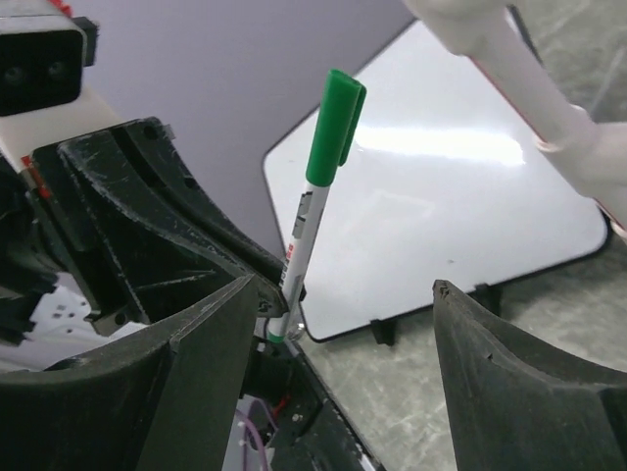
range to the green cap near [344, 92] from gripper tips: 65 millimeters
